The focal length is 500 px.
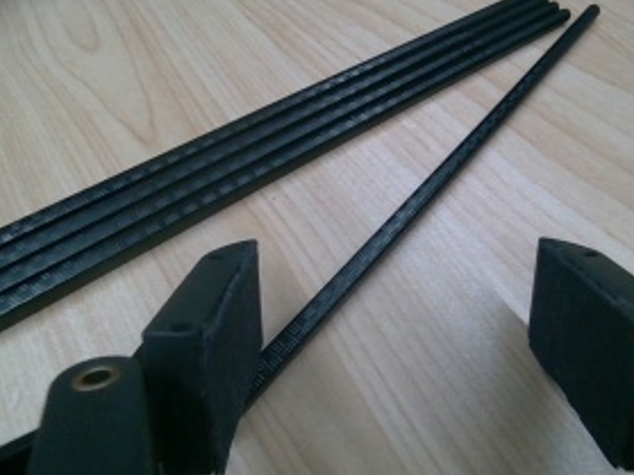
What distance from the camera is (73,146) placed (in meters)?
0.141

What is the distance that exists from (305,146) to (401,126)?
1.10 inches

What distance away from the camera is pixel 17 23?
0.564 ft

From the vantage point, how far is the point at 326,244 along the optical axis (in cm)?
11.9

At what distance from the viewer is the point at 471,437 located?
0.308 ft

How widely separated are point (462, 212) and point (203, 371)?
7.9 cm

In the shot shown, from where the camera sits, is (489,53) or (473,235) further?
(489,53)

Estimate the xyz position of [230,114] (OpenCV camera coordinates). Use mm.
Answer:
(-24, -35, 144)

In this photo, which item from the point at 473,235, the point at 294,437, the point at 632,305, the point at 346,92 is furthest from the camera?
the point at 346,92

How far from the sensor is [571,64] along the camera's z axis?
0.146 metres

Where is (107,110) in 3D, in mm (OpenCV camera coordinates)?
(-60, -37, 147)

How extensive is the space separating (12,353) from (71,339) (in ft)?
0.040

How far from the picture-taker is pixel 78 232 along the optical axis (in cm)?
12.1

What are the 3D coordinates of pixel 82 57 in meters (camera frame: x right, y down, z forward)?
(-0.073, -0.056, 0.160)

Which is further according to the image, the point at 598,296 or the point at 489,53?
the point at 489,53

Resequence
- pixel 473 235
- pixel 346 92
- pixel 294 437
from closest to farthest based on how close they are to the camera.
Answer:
1. pixel 294 437
2. pixel 473 235
3. pixel 346 92

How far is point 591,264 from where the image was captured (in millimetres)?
76

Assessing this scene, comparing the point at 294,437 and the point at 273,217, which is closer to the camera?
the point at 294,437

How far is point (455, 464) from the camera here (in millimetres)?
92

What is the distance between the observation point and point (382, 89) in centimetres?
14.0

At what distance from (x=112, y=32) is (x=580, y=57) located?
5.91 inches

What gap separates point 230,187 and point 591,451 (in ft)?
0.321

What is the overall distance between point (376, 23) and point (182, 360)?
135 mm
